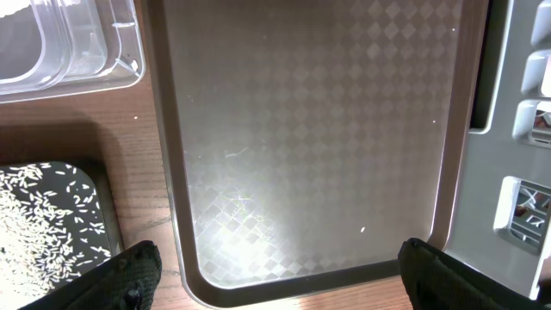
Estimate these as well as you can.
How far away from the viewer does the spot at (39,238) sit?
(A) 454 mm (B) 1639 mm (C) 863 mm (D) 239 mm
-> (D) 239 mm
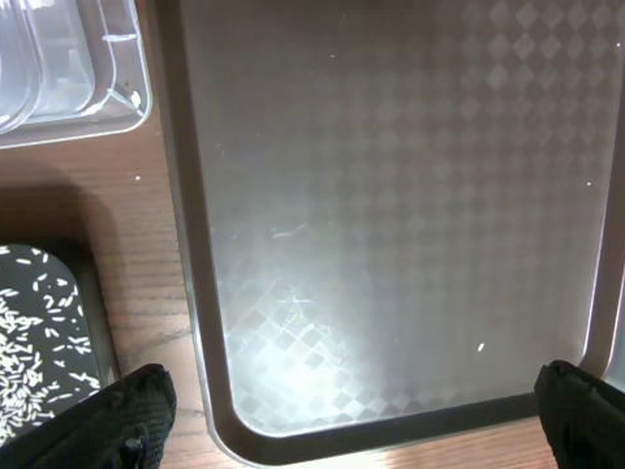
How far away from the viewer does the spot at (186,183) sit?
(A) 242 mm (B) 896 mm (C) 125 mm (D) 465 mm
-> (A) 242 mm
